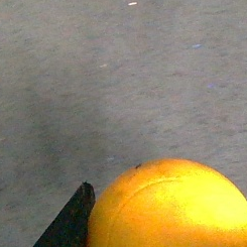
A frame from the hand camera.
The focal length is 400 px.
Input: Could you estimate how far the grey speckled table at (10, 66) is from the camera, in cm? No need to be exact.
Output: The camera is 38 centimetres from the grey speckled table at (10, 66).
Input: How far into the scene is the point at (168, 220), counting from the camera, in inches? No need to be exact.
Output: Somewhere near 3 inches.
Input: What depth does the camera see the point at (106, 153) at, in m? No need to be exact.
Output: Somewhere near 0.32 metres.
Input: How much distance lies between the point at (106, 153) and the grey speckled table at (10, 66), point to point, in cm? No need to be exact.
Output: It's about 13 centimetres.
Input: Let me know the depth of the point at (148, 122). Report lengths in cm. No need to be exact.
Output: It's about 34 centimetres away.
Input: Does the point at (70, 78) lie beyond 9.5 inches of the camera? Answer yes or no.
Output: Yes
